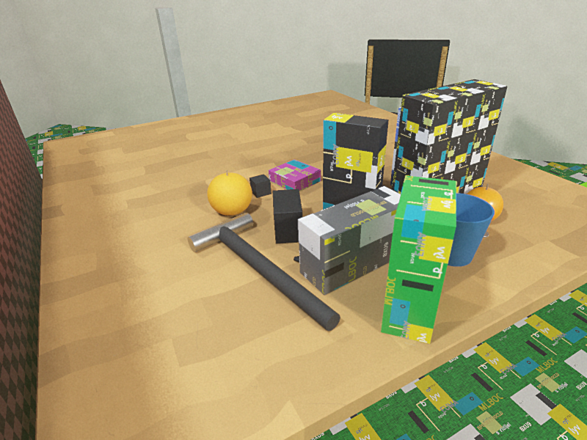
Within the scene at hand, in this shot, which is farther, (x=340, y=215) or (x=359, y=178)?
(x=359, y=178)

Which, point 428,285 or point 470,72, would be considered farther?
point 470,72

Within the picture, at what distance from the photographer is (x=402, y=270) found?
1.380ft

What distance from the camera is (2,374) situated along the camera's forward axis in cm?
46.1

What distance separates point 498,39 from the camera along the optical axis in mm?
2441

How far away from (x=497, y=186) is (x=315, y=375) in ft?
1.865

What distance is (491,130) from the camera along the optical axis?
2.108 ft

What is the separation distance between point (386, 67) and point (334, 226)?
6.286ft

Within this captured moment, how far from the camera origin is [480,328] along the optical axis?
18.89 inches

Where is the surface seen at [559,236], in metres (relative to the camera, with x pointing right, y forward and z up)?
(0.428, 0.633, -0.027)

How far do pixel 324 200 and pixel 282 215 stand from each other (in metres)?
0.109

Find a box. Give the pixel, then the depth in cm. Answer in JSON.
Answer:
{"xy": [287, 215], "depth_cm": 61.4}

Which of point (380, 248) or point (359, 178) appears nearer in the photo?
point (380, 248)

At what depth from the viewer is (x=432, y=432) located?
1.174 metres

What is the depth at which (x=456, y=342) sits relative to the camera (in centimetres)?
46.3

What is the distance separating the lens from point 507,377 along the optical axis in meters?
1.320

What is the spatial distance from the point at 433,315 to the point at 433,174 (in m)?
0.259

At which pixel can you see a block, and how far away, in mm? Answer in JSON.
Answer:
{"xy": [260, 185], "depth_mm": 767}

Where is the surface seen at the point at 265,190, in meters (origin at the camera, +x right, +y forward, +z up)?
(-0.056, 0.777, 0.059)
